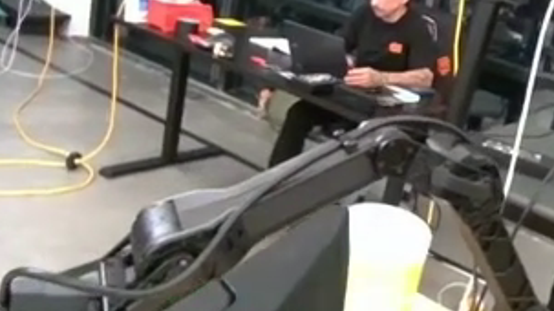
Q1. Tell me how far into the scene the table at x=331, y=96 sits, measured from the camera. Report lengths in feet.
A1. 7.5 feet.

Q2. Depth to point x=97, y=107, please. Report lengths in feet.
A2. 13.6 feet.

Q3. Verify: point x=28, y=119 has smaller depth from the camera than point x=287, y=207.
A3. Nope.

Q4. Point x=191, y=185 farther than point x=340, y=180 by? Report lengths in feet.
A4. 9.2 feet.

